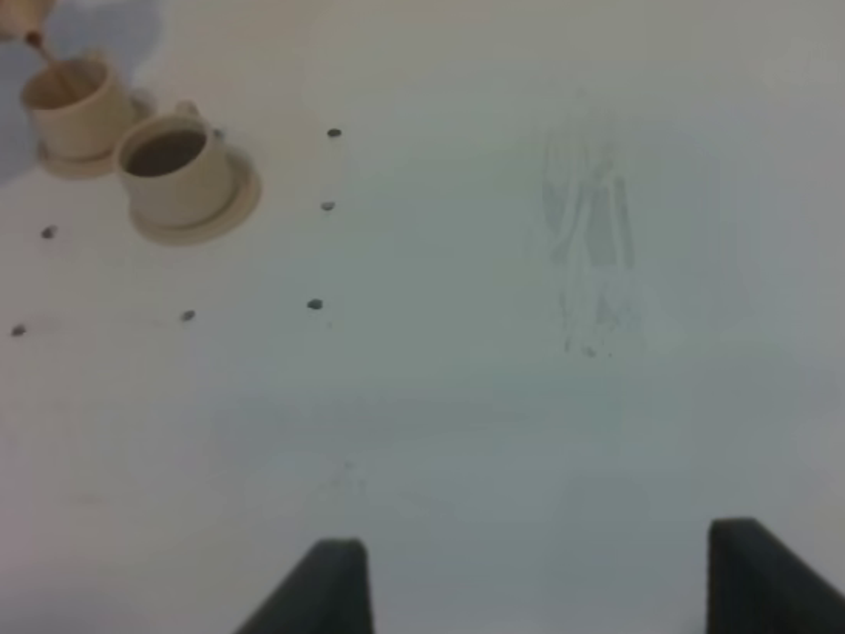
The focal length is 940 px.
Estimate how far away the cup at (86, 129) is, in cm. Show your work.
Real size ≈ 6.9 cm
Opposite edges: (62, 63), (103, 173)
Size in the image = √((103 − 62)² + (173 − 63)²) = 117 px
Depth = focal length × real size ÷ size in the image = 940 × 6.9 ÷ 117 = 55.4 cm
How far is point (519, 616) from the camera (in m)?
0.377
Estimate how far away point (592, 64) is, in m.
0.596
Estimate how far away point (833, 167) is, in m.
0.516
